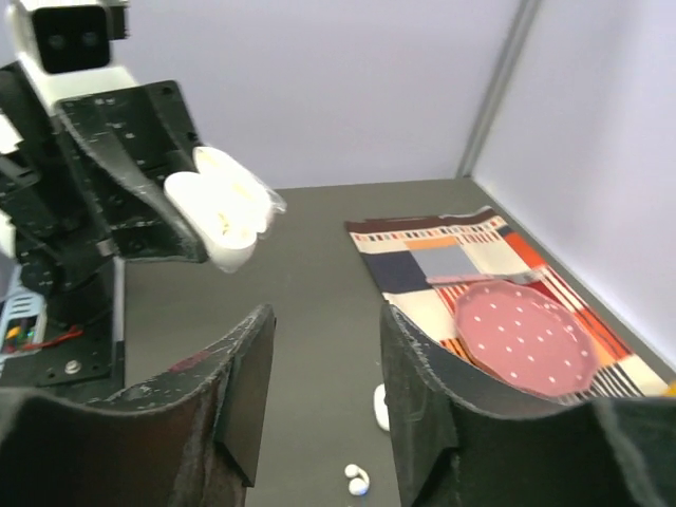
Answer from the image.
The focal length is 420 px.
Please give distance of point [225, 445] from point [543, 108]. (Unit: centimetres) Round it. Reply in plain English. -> Straight line: 86 centimeters.
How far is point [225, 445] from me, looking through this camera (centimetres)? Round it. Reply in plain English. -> The depth is 8 centimeters.
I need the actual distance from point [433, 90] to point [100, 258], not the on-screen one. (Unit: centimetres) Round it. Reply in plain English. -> Looks like 67 centimeters.
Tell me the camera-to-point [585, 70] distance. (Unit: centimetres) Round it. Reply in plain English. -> Roughly 68 centimeters from the viewpoint.
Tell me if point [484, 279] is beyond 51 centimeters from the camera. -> Yes
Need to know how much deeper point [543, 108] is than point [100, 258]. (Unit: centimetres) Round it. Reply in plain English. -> Close to 35 centimeters.
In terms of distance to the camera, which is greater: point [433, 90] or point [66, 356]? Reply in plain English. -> That would be point [433, 90].
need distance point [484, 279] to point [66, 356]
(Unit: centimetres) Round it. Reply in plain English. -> 58 centimeters
